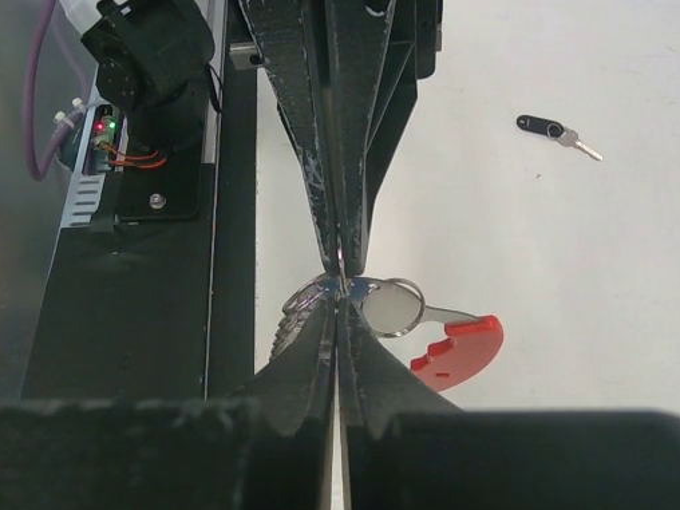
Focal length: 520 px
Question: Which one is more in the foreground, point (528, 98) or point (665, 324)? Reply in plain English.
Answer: Point (665, 324) is in front.

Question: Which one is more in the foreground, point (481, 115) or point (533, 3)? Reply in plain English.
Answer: Point (481, 115) is in front.

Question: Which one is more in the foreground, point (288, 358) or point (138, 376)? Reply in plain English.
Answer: Point (288, 358) is in front.

